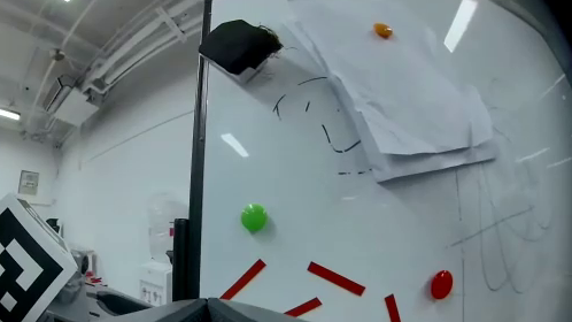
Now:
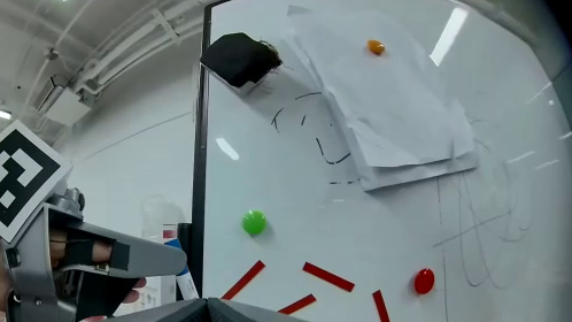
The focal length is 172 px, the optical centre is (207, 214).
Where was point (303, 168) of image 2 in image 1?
[309, 158]
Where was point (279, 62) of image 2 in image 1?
[280, 46]
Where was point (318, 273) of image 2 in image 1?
[325, 274]
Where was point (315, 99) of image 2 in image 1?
[320, 84]
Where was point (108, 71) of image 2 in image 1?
[115, 70]
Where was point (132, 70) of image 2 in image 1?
[138, 69]
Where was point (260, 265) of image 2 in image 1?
[260, 264]
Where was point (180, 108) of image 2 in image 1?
[186, 106]
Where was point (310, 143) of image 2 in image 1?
[316, 130]
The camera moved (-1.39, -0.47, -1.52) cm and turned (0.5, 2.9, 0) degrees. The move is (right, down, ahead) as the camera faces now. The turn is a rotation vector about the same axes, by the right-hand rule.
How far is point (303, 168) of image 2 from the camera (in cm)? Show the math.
In image 1: (309, 158)
Lens distortion: too large to triangulate
Depth: about 19.0 cm
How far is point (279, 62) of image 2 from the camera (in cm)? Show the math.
In image 1: (280, 46)
Lens distortion: too large to triangulate
Depth: about 17.3 cm
